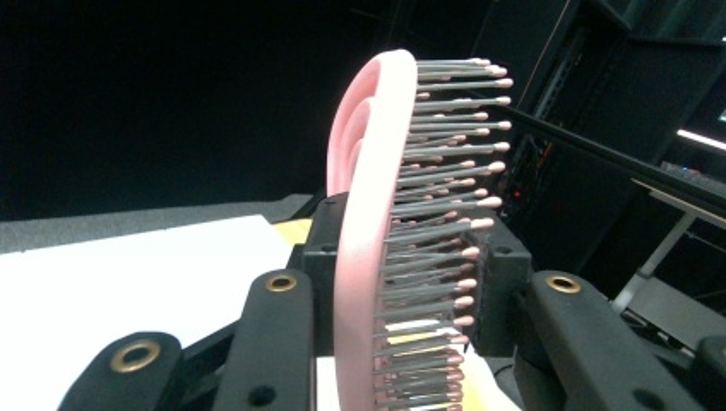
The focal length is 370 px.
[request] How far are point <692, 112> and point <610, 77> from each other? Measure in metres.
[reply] About 0.43 meters
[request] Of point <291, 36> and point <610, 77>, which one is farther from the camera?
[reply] Point <610, 77>
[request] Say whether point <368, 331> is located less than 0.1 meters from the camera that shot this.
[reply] Yes
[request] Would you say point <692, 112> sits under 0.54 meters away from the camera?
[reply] No
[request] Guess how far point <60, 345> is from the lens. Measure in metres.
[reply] About 0.28 meters
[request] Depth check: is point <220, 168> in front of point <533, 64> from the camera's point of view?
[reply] No
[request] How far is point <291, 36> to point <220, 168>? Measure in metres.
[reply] About 0.53 meters
